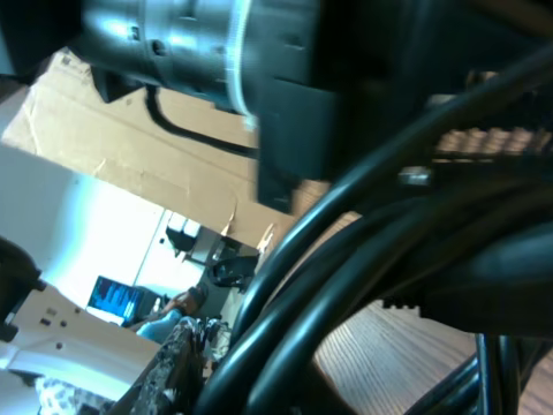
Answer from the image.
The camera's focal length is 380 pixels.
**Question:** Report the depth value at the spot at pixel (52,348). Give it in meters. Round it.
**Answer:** 0.30 m.

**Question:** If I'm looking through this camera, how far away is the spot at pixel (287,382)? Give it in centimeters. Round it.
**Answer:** 6 cm.

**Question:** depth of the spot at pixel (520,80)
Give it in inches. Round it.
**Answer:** 3 in.

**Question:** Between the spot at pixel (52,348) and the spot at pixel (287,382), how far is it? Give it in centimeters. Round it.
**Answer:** 32 cm.

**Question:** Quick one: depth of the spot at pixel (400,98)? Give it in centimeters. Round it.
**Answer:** 9 cm.

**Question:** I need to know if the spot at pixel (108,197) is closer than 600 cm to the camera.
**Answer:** Yes.

